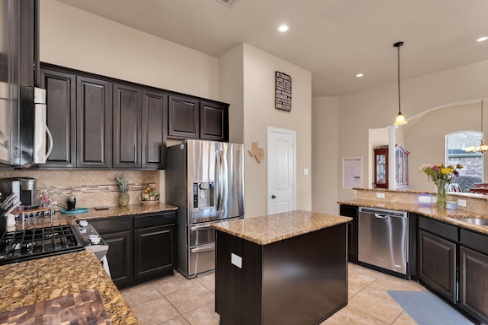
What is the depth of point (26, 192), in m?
2.600
